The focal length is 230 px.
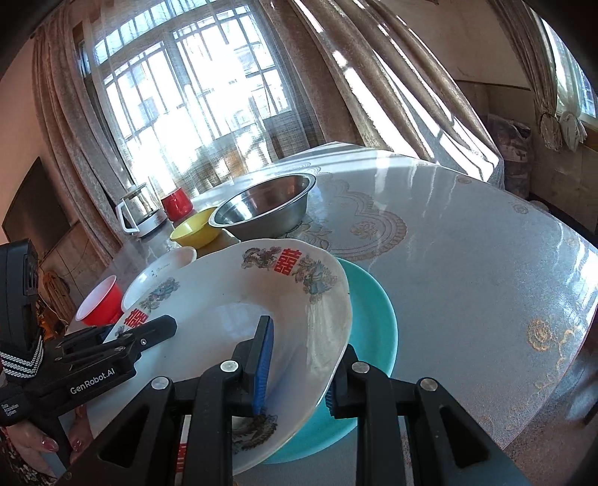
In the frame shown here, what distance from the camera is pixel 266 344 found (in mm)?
92

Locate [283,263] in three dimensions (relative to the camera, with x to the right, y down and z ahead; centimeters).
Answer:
(-0.8, 0.2, 16.4)

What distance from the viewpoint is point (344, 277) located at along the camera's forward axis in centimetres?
11.6

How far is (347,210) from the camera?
0.325 metres

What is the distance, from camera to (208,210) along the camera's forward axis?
440 mm

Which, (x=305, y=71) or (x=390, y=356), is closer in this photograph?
(x=390, y=356)

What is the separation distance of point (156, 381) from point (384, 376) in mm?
81

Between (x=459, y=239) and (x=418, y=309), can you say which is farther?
(x=459, y=239)

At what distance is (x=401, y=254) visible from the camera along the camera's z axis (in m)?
0.215

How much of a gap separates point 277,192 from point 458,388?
14.20 inches

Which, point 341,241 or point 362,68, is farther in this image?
point 362,68

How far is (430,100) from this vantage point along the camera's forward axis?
75.2 cm

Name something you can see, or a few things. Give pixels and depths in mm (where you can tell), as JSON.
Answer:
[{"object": "glass-topped table", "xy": [467, 262]}, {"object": "teal plate", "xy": [374, 318], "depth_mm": 161}]

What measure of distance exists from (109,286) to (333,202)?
17.54 inches

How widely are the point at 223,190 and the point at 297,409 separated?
77.6 cm

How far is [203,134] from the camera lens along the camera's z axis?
97.1 cm

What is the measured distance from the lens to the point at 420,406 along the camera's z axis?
0.055 meters

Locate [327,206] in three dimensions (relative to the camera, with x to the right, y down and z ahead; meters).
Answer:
(0.052, -0.085, 0.356)
